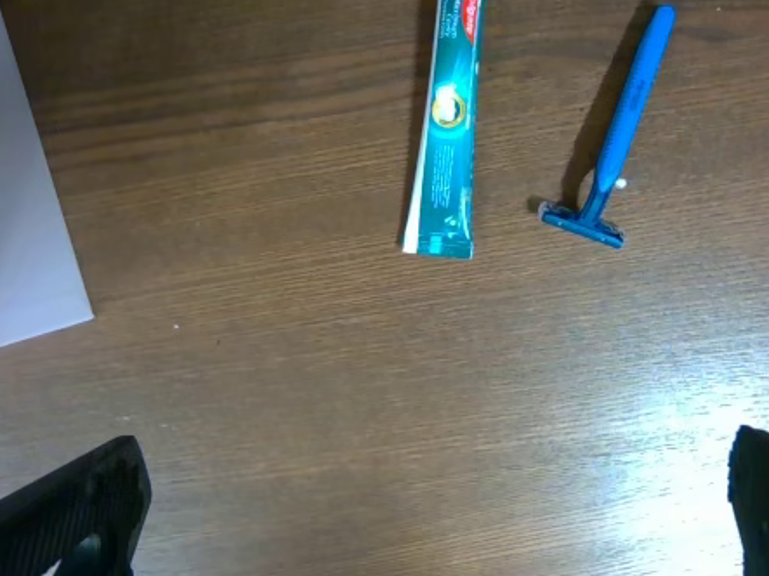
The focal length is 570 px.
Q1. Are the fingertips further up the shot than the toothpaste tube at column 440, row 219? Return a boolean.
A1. False.

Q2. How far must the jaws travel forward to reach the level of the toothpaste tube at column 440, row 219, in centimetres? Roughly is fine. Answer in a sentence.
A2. Looking down the gripper's axis, the fingertips are behind the toothpaste tube at column 440, row 219 by 18 cm.

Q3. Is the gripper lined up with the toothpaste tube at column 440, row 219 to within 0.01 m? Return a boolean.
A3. false

